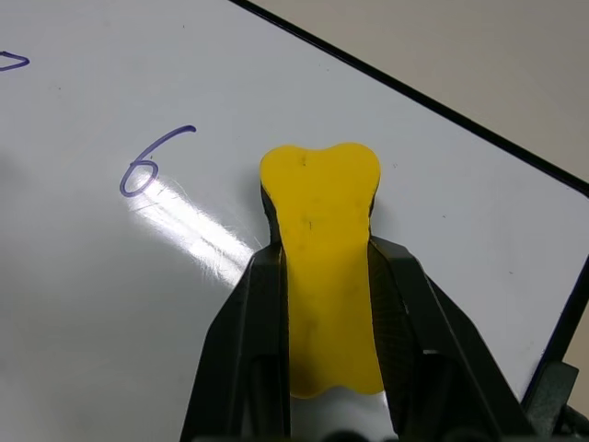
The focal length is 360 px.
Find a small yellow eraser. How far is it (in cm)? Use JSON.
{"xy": [322, 191], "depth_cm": 10.5}
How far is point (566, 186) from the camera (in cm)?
13.4
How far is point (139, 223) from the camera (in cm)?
12.8
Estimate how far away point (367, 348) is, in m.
0.093
